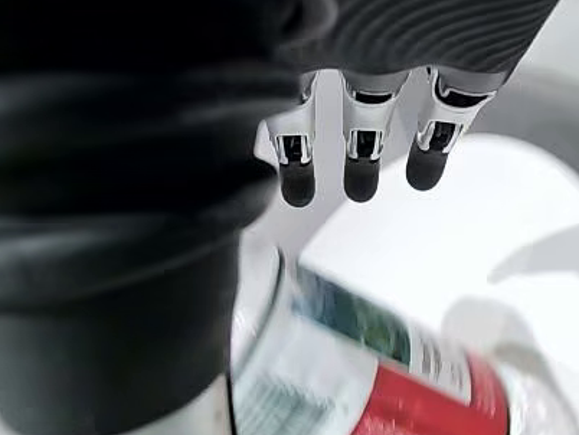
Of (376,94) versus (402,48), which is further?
(376,94)

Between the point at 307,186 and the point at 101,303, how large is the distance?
0.313ft

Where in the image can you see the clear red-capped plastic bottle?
(379, 409)

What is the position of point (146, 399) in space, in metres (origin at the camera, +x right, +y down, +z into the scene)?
(-0.020, 0.025, 0.063)

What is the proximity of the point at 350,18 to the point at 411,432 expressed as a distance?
118mm

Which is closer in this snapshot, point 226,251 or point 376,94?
point 226,251

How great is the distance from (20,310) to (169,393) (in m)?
0.023

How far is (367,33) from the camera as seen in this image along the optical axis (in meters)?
0.069

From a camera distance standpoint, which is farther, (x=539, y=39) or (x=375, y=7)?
(x=539, y=39)

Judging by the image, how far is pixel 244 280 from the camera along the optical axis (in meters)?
0.122

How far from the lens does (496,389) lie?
0.148 metres

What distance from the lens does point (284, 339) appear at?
4.81 inches

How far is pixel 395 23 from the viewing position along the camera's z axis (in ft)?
0.217

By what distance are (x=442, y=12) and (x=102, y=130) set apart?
50mm

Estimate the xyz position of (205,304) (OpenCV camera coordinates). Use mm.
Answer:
(-12, 12, 64)

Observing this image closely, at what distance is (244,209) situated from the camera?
6.0cm

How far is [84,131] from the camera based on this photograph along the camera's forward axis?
0.046 meters

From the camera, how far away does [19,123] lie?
0.044 m
